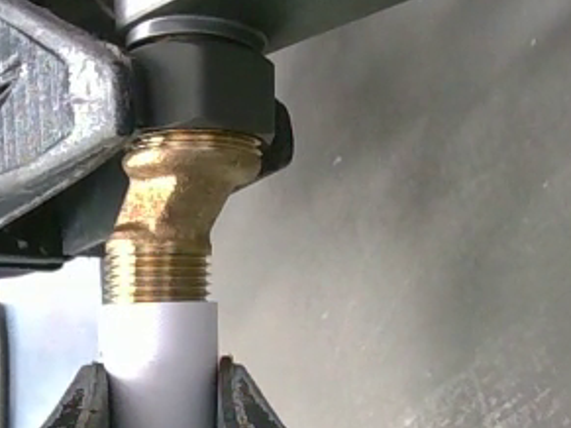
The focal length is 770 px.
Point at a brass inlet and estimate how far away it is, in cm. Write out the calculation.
Position in the image: (185, 173)
Endpoints: (164, 302), (199, 130)
Apparent span = sqrt((199 - 164)**2 + (302 - 130)**2) = 176 px
True span ~ 3.0 cm
Distance from the camera = focal length * true span / apparent span = 770 * 3.0 / 176 = 13.1 cm
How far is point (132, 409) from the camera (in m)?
0.133
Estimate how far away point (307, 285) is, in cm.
22.1
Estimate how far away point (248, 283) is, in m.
0.261
